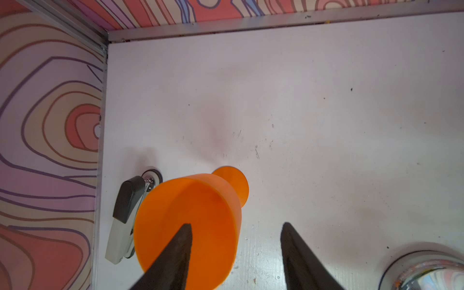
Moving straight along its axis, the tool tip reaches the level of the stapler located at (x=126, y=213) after 12.0 cm.
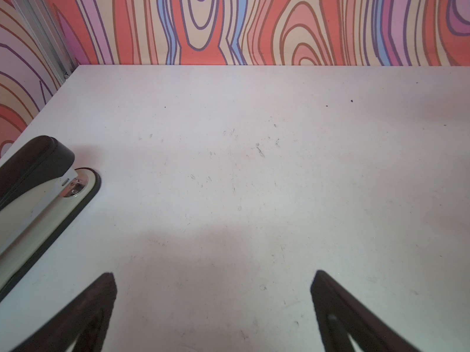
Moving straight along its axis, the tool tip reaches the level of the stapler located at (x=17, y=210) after 6.0 cm.
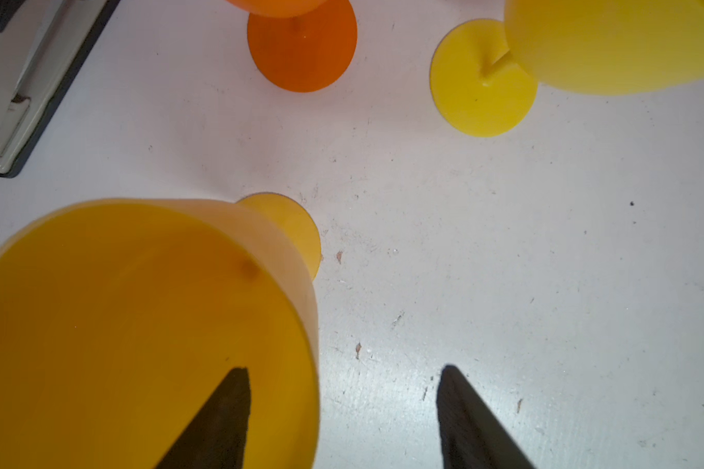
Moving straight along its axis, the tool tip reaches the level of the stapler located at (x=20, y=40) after 15.6 cm.
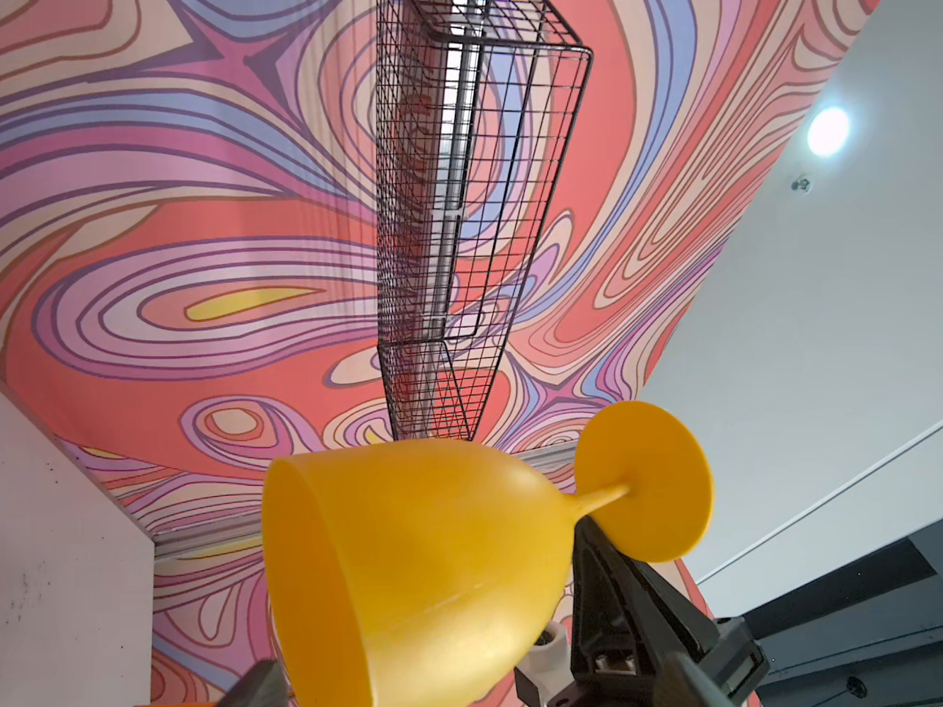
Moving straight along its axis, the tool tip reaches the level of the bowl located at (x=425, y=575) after 3.0 cm.
